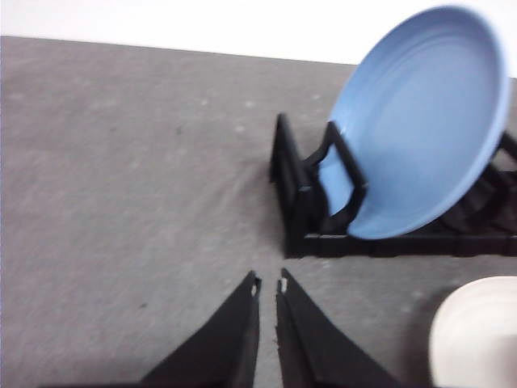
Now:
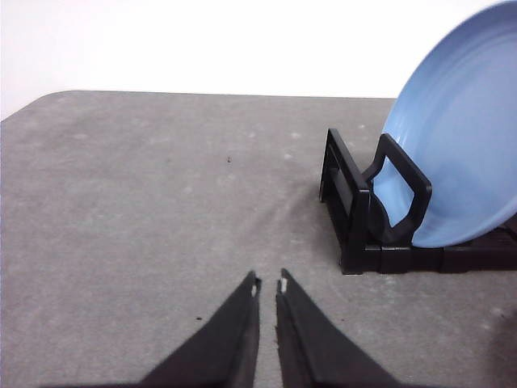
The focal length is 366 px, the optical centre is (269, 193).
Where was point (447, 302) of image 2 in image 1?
[375, 285]
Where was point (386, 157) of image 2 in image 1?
[332, 145]
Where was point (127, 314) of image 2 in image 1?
[71, 302]
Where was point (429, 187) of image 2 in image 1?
[366, 184]
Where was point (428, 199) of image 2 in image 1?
[365, 194]
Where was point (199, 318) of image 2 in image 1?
[143, 306]
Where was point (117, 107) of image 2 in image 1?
[57, 61]
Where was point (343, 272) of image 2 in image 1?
[285, 257]
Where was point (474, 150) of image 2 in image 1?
[411, 146]
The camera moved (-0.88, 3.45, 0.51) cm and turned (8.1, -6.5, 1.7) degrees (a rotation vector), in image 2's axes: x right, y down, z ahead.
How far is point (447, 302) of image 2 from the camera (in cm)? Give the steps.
Same point in image 1: (375, 285)
Lens distortion: small
With the camera's turn undone = (375, 285) rotated by (-8.1, 6.5, -1.7) degrees = (432, 344)
Shift in y = 344 − 302 = 42 px
Pixels from centre = 344 − 193 = 151 px
Depth = (focal length × move down − pixels from centre × move ahead) ÷ shift = (366 × 3.45 − 151 × 0.51) ÷ 42 = (1262.7 − 77.01) ÷ 42 = 1185.69 ÷ 42 = 28.2 cm
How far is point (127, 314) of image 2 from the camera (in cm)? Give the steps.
Same point in image 1: (71, 302)
Lens distortion: small
With the camera's turn undone = (71, 302) rotated by (-8.1, 6.5, -1.7) degrees = (117, 359)
Shift in y = 359 − 314 = 45 px
Pixels from centre = 359 − 193 = 166 px
Depth = (focal length × move down − pixels from centre × move ahead) ÷ shift = (366 × 3.45 − 166 × 0.51) ÷ 45 = (1262.7 − 84.66) ÷ 45 = 1178.04 ÷ 45 = 26.2 cm
